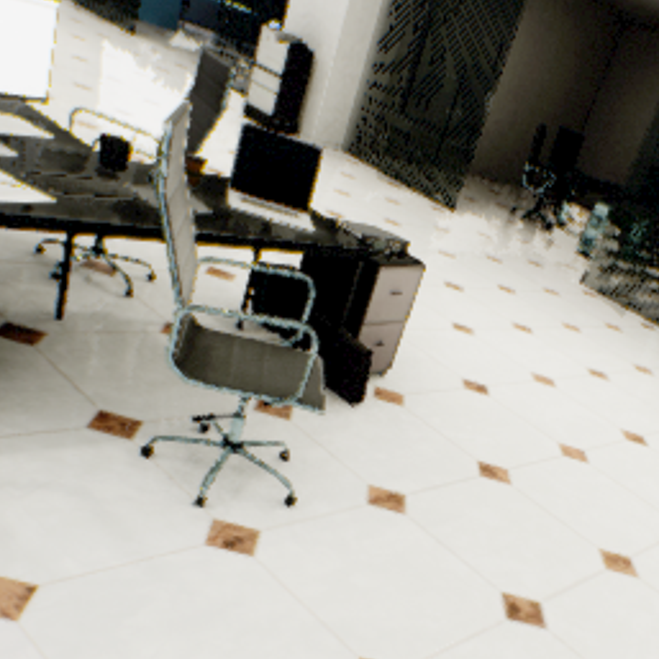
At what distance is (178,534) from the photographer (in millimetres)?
2718

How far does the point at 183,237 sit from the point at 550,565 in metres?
1.83

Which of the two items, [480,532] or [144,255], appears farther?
[144,255]

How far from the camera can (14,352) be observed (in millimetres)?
3594

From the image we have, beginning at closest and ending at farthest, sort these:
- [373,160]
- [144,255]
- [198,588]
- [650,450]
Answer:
1. [198,588]
2. [650,450]
3. [144,255]
4. [373,160]

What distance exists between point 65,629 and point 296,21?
32.6 feet

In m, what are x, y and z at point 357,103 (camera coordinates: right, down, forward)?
(0.47, -2.71, 11.16)

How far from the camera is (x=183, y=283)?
8.99 ft

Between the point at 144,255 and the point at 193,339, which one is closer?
the point at 193,339

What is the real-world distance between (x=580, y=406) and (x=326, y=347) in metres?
1.90

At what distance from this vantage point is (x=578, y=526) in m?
3.52

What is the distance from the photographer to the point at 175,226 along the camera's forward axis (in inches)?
107

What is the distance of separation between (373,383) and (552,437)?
1.05m

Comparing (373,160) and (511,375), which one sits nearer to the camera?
(511,375)

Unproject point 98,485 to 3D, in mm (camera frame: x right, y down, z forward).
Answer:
(-745, 547, 2866)

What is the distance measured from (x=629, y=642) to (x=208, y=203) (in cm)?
242

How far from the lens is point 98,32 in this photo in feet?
44.3

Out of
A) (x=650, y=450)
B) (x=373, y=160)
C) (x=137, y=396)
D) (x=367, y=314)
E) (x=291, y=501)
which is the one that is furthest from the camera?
(x=373, y=160)

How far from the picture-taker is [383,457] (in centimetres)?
363

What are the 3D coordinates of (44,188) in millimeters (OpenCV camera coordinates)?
(-900, -419, 3079)

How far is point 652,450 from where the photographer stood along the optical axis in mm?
4718

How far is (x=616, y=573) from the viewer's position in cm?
322

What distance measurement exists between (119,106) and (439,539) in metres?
6.94
